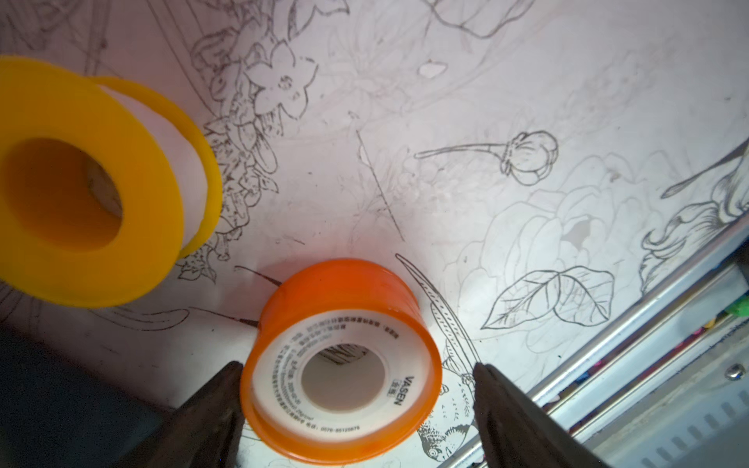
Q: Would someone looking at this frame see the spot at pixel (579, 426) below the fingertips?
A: yes
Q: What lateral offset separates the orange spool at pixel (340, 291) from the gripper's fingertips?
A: 0.008 metres left
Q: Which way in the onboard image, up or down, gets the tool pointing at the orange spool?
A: up
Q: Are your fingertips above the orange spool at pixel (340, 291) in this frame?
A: no
